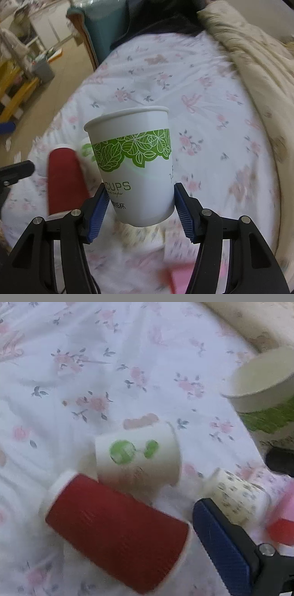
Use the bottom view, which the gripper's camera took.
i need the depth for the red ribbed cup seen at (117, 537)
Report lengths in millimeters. Depth: 180 mm.
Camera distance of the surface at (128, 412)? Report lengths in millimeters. Its depth is about 297 mm.
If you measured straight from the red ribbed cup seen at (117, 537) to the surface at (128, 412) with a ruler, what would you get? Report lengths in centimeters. It's about 16.6 cm.
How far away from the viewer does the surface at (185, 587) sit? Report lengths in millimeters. About 250 mm from the camera.
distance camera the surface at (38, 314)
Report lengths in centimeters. About 29.2 cm.
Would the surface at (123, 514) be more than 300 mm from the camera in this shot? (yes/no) no
